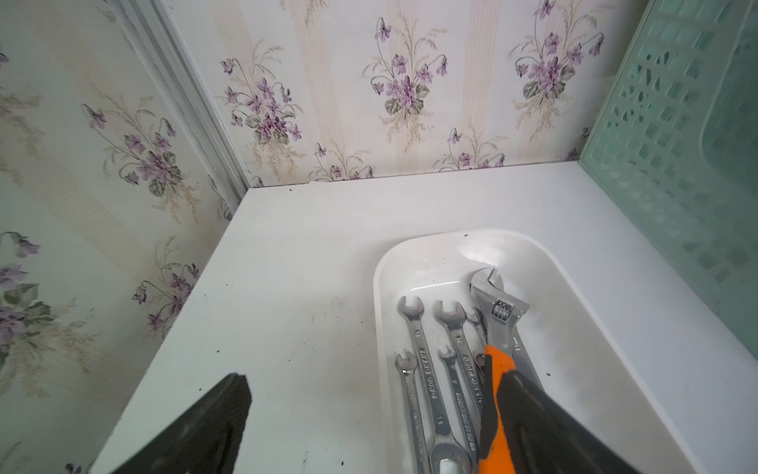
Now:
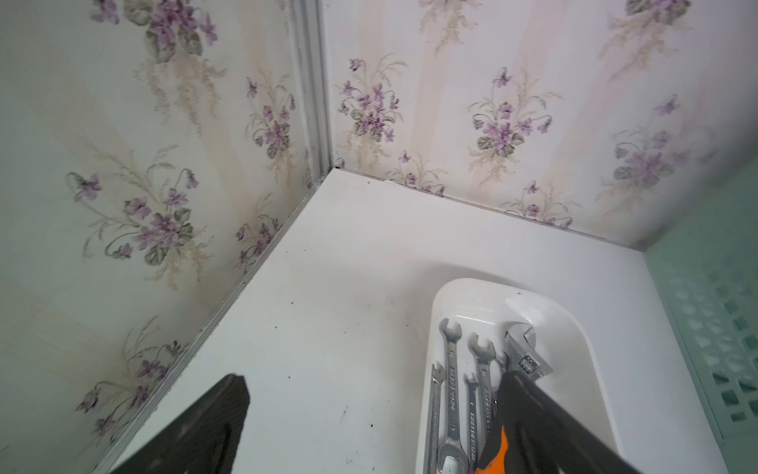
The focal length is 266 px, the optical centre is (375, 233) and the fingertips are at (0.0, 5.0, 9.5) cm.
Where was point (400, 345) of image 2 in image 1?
[357, 348]
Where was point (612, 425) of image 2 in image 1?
[610, 342]
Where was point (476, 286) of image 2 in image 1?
[419, 246]
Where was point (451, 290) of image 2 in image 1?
[394, 262]
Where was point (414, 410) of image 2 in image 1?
[390, 419]
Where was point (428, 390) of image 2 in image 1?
[392, 390]
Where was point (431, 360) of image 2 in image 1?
[392, 352]
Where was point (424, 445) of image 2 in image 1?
[409, 459]
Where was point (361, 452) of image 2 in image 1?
out of view
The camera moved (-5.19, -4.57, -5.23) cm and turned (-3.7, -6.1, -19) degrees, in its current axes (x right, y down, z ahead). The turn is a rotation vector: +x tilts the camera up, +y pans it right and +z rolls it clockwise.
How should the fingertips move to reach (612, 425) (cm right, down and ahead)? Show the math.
In image 1: (610, 342)
Lens distortion: small, but non-square pixels can throw off triangulation
Estimated depth ≈ 23.1 cm
Right of the camera ≈ 20.7 cm
Down from the camera ≈ 15.7 cm
From the fingertips = (right, down, depth) - fingertips = (20.7, 15.7, 23.1) - (0.0, 5.0, 9.5) = (20.7, 10.7, 13.6) cm
Between the fingers? no
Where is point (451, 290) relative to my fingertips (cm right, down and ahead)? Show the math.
In image 1: (394, 262)
Lens distortion: small
Without the rotation = (394, 262) rotated by (3.7, 6.1, 19) degrees = (414, 255)
Shift in x = 414 - 451 = -37 px
Pixels from centre = 414 - 375 = 39 px
Depth = (focal length · move right - pixels from centre · move ahead) / shift = (266 · (-5.19) - 39 · (-5.23)) / (-37) = (-1380.54 - (-203.97)) / (-37) = -1176.57 / (-37) = 31.8 cm
Right of the camera ≈ 9.1 cm
Down from the camera ≈ 6.4 cm
From the fingertips = (right, down, depth) - fingertips = (9.1, 6.4, 31.8) - (0.0, 5.0, 9.5) = (9.1, 1.4, 22.3) cm
Between the fingers? no
